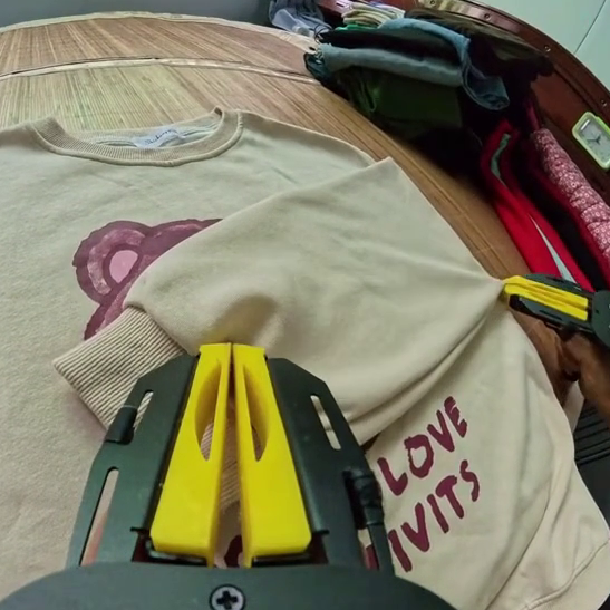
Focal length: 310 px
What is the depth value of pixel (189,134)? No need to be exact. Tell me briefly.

Depth: 32 centimetres.

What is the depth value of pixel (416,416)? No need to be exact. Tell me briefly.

Depth: 23 centimetres.

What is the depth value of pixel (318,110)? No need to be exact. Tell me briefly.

Depth: 57 centimetres.

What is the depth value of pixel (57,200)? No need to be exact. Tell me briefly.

Depth: 20 centimetres.

